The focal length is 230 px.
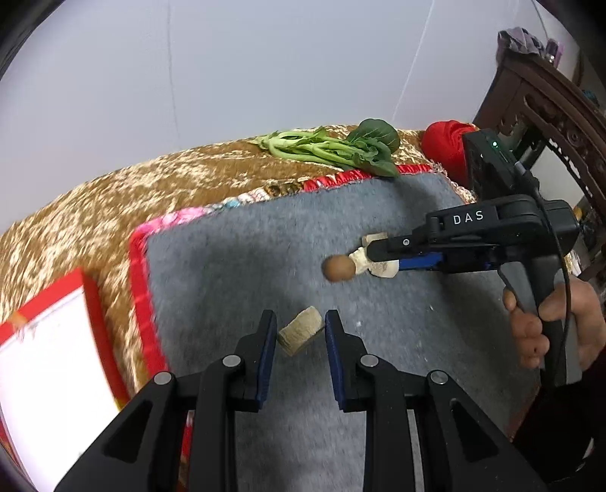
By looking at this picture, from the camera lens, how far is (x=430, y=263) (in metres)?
0.193

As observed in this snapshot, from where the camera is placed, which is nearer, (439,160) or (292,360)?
(292,360)

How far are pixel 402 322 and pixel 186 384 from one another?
0.175 meters

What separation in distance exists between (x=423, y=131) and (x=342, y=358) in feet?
1.802

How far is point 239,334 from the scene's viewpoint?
15.3 centimetres

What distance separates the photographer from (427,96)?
359 mm

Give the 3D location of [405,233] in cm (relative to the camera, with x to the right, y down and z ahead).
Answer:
(11.6, -2.5, 24.0)

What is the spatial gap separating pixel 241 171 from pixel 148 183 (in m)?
0.110

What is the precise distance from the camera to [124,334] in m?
0.134

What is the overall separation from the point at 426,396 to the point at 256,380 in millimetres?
60

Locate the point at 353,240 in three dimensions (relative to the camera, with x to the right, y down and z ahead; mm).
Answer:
(51, -16, 221)

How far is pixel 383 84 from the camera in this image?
12.03 inches

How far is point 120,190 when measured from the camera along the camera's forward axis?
0.200m

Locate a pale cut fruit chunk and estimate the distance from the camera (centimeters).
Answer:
[300, 333], 11.4 centimeters

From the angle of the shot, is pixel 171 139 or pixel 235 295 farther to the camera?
pixel 171 139

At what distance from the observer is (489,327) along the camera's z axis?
191 millimetres

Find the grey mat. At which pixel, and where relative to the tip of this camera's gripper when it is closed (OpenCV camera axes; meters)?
(235, 257), offset (-0.052, -0.033, 0.053)

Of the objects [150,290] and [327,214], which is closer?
[150,290]

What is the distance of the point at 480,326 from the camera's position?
0.623 feet
